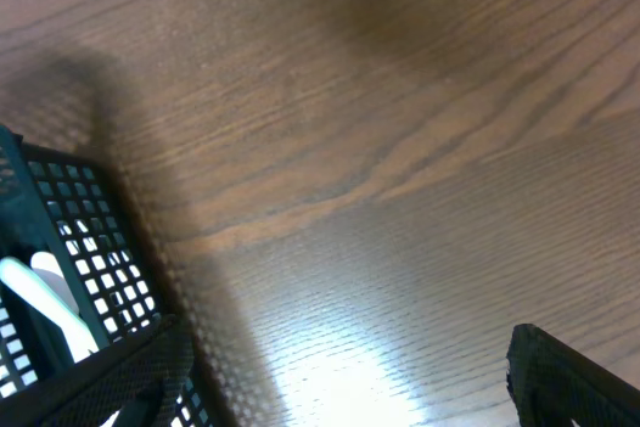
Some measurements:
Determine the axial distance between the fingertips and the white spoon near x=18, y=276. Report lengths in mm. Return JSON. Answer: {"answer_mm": 158}
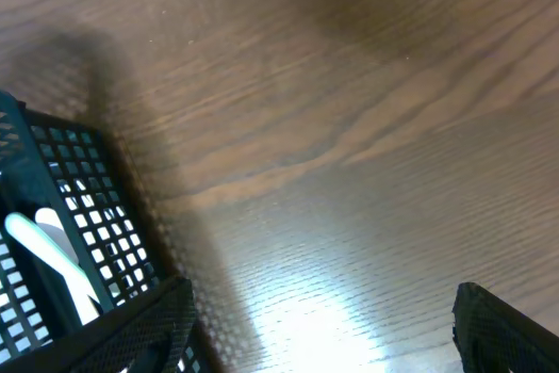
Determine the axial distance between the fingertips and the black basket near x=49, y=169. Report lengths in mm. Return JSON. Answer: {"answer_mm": 112}
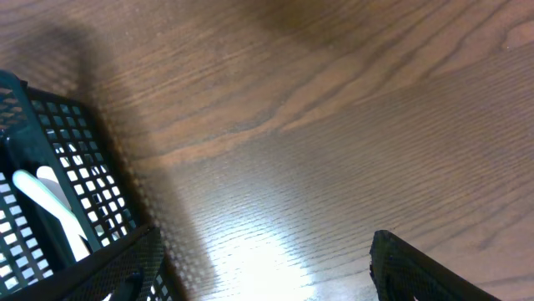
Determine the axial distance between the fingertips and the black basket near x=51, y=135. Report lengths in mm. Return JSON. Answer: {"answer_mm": 126}
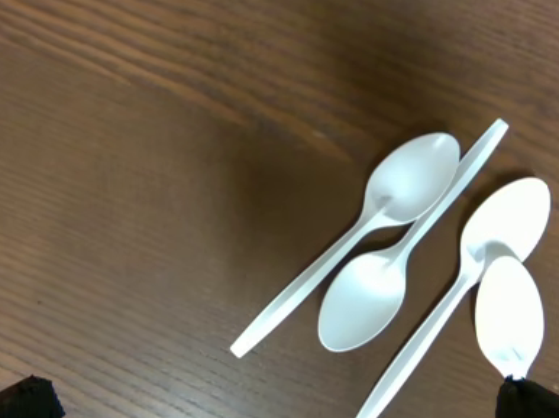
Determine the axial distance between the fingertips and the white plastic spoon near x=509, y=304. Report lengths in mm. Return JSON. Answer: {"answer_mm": 141}
